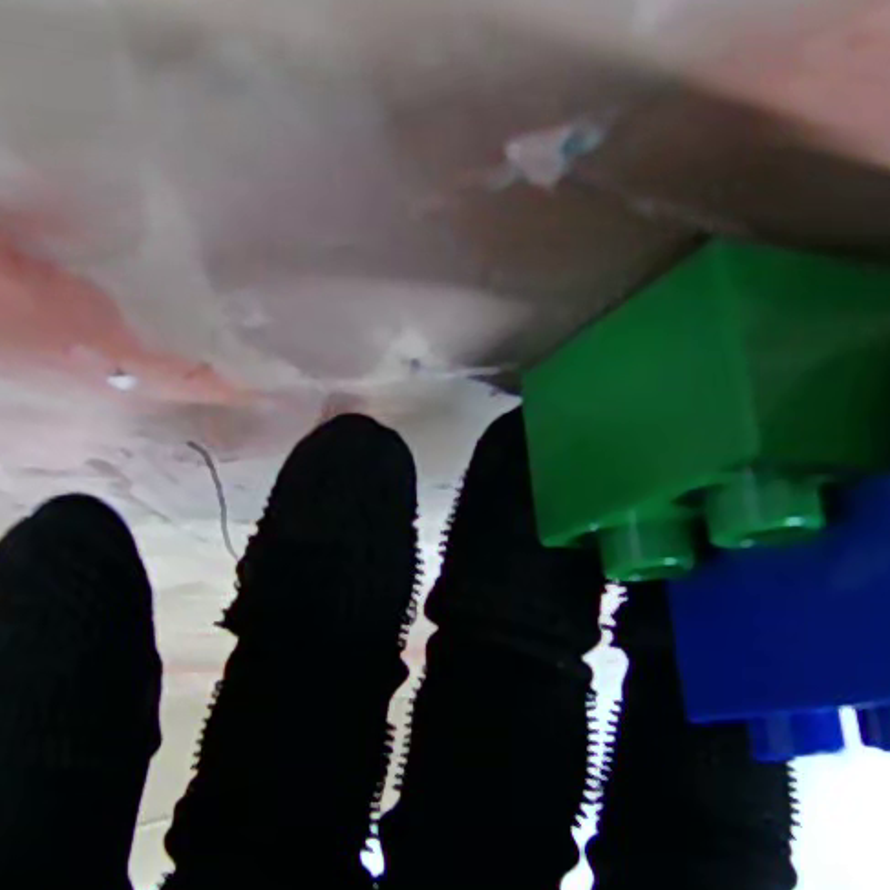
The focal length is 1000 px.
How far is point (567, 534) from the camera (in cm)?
10.1
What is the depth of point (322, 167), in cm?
7.1
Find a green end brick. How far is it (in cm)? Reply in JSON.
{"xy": [724, 395], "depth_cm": 8.2}
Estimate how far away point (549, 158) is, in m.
0.07
